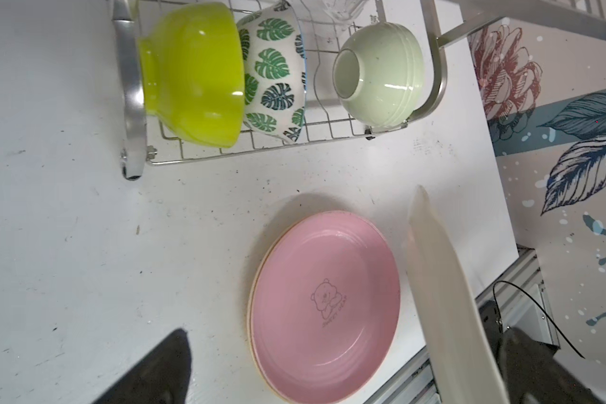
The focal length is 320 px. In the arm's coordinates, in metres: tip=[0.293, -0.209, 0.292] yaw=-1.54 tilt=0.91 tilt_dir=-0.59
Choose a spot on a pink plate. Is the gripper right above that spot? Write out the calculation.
Pink plate: pixel (323, 305)
Where the gripper would land: (166, 271)
Offset right in the image: about 0.176 m
Offset up in the image: about -0.045 m
Image right, in the arm's axes = (cos(yaw), sin(yaw)) = (cos(-1.54), sin(-1.54)) = (0.031, -1.000)
Image up, in the arm's axes = (-sin(yaw), cos(yaw)) = (1.000, 0.031)
Move = offset right * image right + offset up * image up = 0.176 * (0.031, -1.000) + (-0.045) * (1.000, 0.031) = (-0.040, -0.177) m
Goal = tip + move = (0.293, -0.209) + (-0.040, -0.177) = (0.253, -0.386) m
Distance to move = sqrt((-0.040)^2 + (-0.177)^2) = 0.181 m
Lined up (within 0.02 m)? 0.181 >= 0.02, so no
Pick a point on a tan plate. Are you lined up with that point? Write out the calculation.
Tan plate: pixel (254, 310)
Where the gripper would land: (166, 271)
Offset right in the image: about 0.085 m
Offset up in the image: about -0.040 m
Image right, in the arm's axes = (cos(yaw), sin(yaw)) = (cos(-1.54), sin(-1.54)) = (0.031, -1.000)
Image up, in the arm's axes = (-sin(yaw), cos(yaw)) = (1.000, 0.031)
Move = offset right * image right + offset up * image up = 0.085 * (0.031, -1.000) + (-0.040) * (1.000, 0.031) = (-0.037, -0.086) m
Goal = tip + move = (0.293, -0.209) + (-0.037, -0.086) = (0.256, -0.295) m
Distance to move = sqrt((-0.037)^2 + (-0.086)^2) = 0.094 m
Lined up (within 0.02 m)? 0.094 >= 0.02, so no
